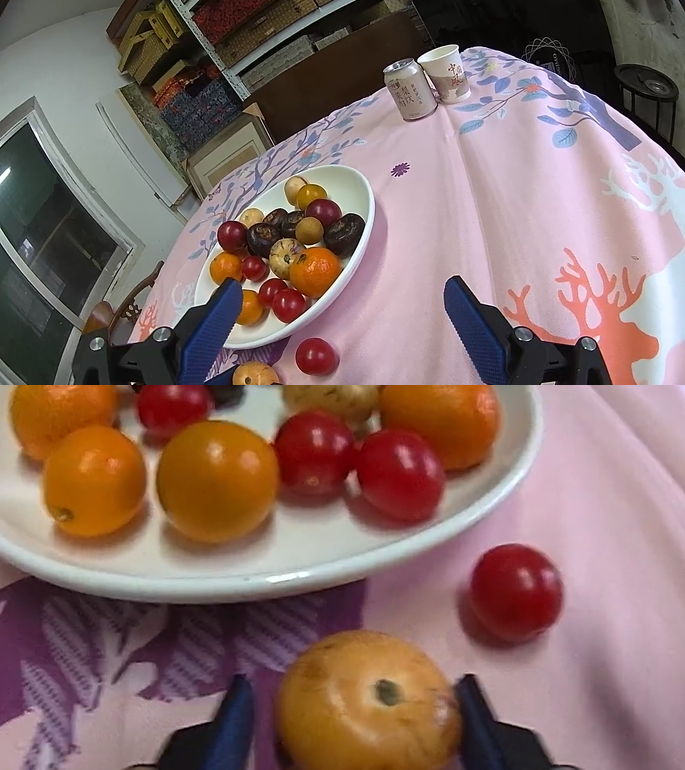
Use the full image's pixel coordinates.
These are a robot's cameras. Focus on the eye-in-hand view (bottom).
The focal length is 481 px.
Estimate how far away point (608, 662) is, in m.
0.145
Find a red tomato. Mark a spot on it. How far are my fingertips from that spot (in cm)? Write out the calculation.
Where the fingertips would meet: pixel (349, 693), depth ≈ 13.1 cm
Red tomato: pixel (514, 592), depth ≈ 13.4 cm
Ahead = object depth − fingertip depth = 13.4 − 13.1 = 0.3 cm
Right of the fingertips ≈ 4.8 cm
Down from the fingertips ≈ -2.8 cm
Total distance = √(ahead² + right² + down²) = √(0.3² + 4.8² + (-2.8)²) = 5.6 cm
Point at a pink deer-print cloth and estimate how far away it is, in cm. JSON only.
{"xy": [632, 718], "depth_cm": 13.2}
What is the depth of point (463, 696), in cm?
10.9
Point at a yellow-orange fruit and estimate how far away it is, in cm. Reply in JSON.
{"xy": [368, 717], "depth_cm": 10.0}
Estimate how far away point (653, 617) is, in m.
0.158
